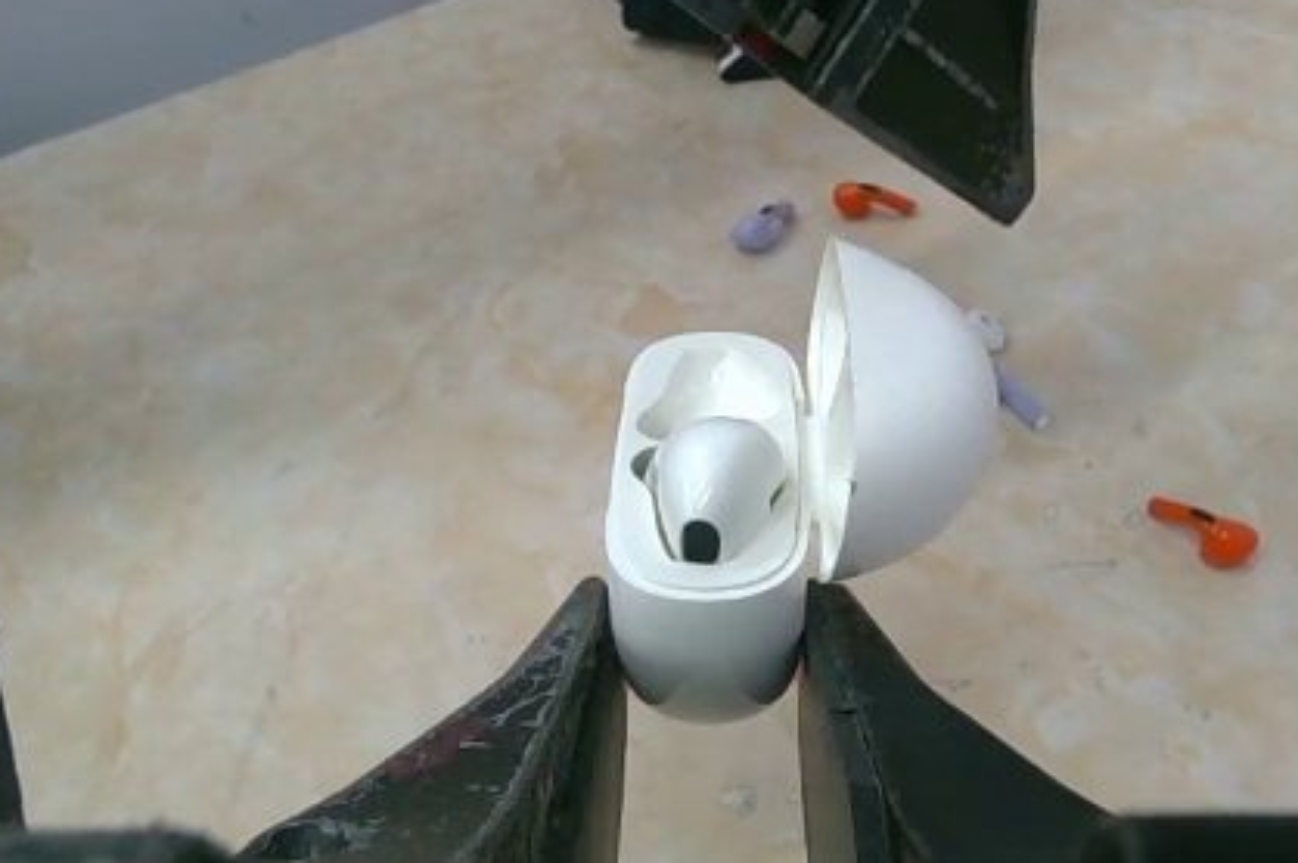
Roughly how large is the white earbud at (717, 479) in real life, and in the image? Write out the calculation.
Real span ≈ 1.5 cm
Edges: (717, 417), (717, 563)
Apparent span = 563 - 417 = 146 px
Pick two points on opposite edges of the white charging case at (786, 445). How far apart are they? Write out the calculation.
Real span ≈ 4.6 cm
Edges: (613, 622), (937, 292)
Apparent span = √((937 - 613)² + (622 - 292)²) = 462 px
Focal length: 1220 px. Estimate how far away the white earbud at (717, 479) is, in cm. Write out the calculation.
Depth = focal length × real span / apparent span = 1220 × 1.5 / 146 = 12.5 cm
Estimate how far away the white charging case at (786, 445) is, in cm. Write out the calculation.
Depth = focal length × real span / apparent span = 1220 × 4.6 / 462 = 12.1 cm
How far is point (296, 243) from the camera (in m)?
0.52
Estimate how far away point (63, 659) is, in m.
0.37
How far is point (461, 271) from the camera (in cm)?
48.8
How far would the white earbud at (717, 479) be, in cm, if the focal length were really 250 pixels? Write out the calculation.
Depth = focal length × real span / apparent span = 250 × 1.5 / 146 = 2.6 cm
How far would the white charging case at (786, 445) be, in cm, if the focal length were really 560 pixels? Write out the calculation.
Depth = focal length × real span / apparent span = 560 × 4.6 / 462 = 5.6 cm
